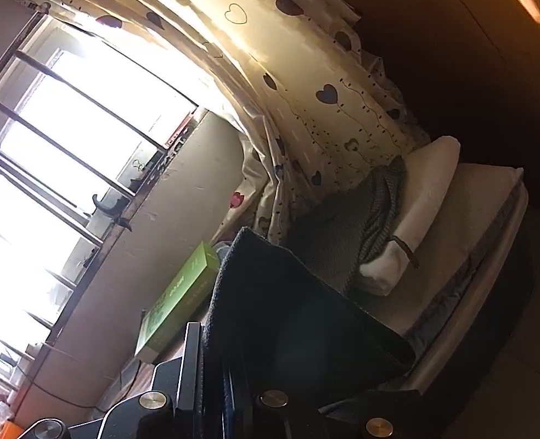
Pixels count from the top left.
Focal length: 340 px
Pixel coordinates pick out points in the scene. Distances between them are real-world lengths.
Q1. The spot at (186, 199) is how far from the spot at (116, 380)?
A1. Around 19.6 inches.

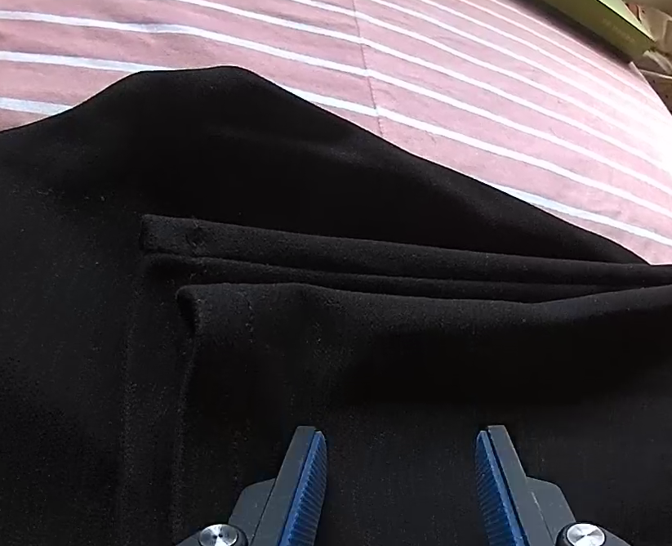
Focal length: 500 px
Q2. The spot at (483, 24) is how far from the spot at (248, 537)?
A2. Around 14.7 inches.

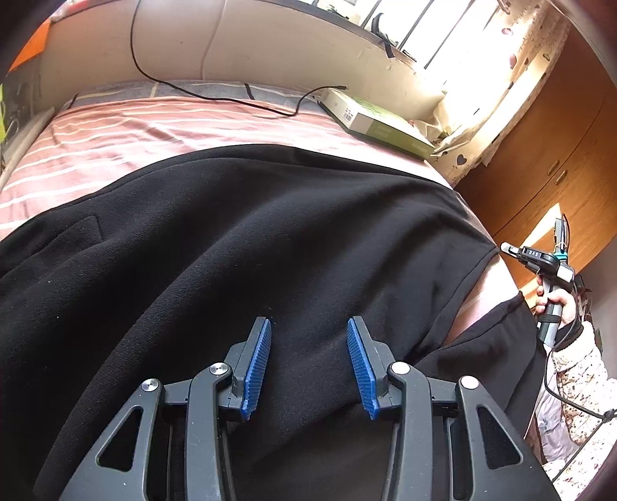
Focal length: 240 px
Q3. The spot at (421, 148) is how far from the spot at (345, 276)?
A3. Around 17.3 inches.

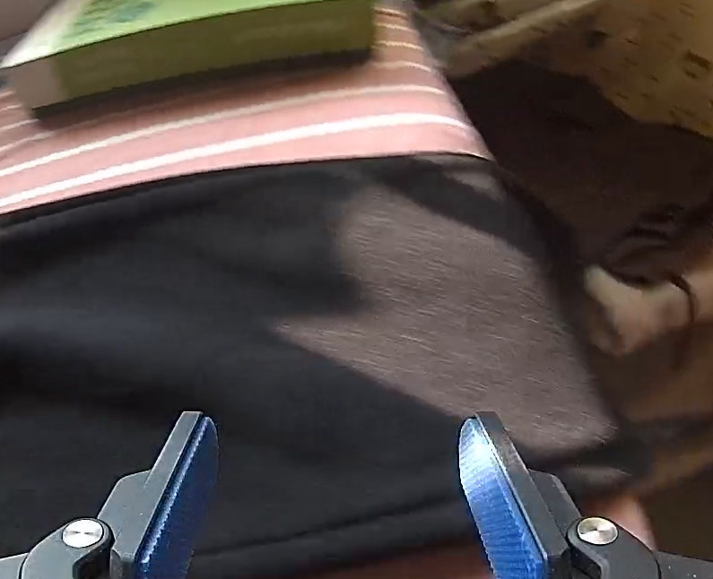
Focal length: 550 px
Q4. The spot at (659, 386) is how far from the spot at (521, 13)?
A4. Around 14.2 inches.

